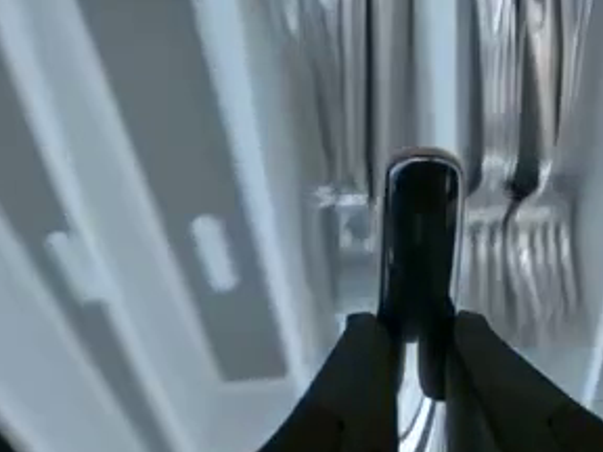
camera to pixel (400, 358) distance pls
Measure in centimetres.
That's 9.2 centimetres.
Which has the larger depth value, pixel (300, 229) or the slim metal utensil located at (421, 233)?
Pixel (300, 229) is further away.
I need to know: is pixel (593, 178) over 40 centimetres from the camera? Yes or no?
No.
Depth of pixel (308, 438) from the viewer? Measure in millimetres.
65 millimetres, roughly.
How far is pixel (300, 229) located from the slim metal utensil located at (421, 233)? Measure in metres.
About 0.153 metres apart.
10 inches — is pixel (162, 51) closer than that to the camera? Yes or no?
Yes.
